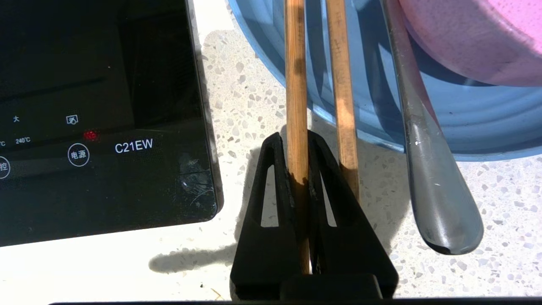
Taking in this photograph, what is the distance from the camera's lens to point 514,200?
0.435 ft

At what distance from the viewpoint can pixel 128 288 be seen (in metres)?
0.16

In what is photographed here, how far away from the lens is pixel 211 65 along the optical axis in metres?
0.15

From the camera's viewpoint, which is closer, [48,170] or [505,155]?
[505,155]

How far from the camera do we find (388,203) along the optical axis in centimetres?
14.0

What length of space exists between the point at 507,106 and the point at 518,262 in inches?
3.01

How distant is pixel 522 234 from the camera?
0.13m

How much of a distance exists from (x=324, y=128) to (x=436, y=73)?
0.06m

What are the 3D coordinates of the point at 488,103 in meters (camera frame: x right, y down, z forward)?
(0.099, -0.024, 0.124)

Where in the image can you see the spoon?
(441,203)

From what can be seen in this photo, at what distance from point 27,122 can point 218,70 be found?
112 mm

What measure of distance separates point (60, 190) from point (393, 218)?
0.18 m

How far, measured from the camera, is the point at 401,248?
14.0cm

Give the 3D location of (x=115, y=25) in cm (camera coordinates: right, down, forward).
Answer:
(-8.3, -7.0, 14.7)

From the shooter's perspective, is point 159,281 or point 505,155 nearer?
point 505,155

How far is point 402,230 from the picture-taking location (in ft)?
0.46

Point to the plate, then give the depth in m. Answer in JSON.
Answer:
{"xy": [466, 126], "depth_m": 0.124}

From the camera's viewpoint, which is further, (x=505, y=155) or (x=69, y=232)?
(x=69, y=232)

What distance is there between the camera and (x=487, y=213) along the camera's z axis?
13.4 cm
